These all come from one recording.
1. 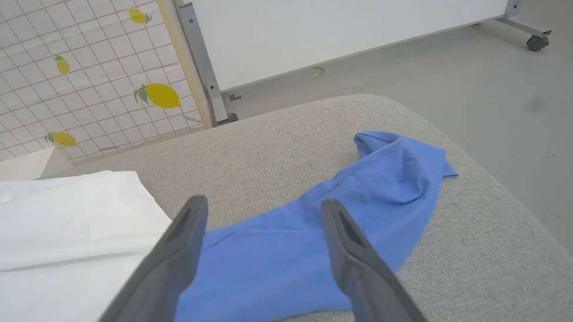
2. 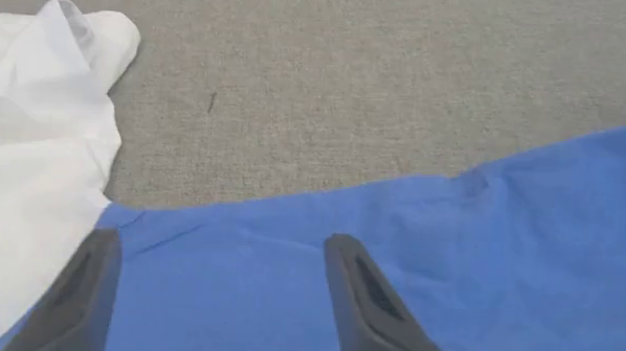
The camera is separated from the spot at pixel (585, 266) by 21.4 centimeters.
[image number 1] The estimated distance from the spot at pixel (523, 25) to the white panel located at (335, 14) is 74.4 centimeters.
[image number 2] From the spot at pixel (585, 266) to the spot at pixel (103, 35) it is 24.5 centimeters.
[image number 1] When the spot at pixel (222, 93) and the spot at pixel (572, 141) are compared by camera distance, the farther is the spot at pixel (222, 93).
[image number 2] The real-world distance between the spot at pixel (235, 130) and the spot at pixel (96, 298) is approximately 16.8 centimeters.
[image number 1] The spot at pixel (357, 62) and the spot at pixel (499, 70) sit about 49.1 centimeters from each other.
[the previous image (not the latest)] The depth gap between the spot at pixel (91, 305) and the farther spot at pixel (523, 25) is 96.3 centimeters.
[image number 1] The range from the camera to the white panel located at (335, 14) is 100.8 centimeters.
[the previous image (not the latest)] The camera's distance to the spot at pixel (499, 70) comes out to 111.6 centimeters.
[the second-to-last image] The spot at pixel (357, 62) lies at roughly 123.7 centimeters from the camera.
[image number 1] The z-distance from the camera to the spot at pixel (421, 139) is 36.5 centimeters.
